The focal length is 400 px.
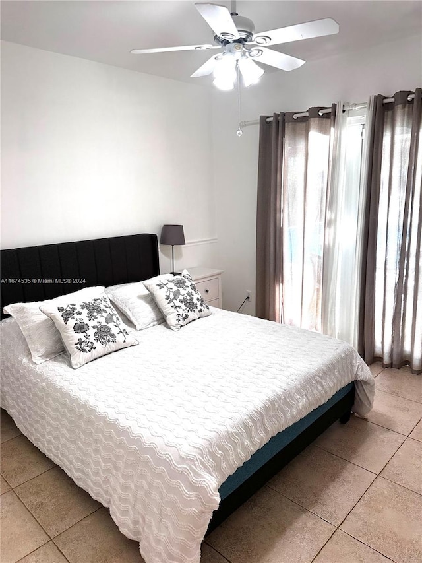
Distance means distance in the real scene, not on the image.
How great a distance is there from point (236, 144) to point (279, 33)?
2364mm

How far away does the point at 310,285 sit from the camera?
387 centimetres

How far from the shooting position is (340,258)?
145 inches

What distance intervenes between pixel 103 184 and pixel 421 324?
116 inches

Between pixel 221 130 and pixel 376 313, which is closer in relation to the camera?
pixel 376 313

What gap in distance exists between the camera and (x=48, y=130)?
3.09 m

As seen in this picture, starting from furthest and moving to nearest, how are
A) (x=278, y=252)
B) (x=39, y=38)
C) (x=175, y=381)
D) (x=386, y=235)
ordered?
(x=278, y=252)
(x=386, y=235)
(x=39, y=38)
(x=175, y=381)

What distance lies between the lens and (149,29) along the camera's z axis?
8.80 ft

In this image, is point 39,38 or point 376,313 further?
point 376,313

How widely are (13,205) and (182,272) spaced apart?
55.9 inches

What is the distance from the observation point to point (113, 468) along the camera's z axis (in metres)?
1.79

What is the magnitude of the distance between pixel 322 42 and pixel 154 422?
3.05 m

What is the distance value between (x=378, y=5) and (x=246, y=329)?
226 centimetres

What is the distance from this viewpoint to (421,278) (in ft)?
10.6

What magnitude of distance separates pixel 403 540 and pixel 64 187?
3.17m

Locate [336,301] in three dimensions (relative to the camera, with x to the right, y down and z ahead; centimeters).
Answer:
(119, 19, 378)

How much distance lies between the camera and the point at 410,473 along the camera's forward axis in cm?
223

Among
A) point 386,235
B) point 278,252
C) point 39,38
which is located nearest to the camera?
point 39,38

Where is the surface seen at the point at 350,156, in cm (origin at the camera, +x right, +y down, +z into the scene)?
(124, -112, 356)

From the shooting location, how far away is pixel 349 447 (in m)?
2.47

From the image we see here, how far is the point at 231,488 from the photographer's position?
5.89 feet

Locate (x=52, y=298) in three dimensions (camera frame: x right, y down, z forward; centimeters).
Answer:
(-123, 13, 309)

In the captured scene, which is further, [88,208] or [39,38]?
[88,208]
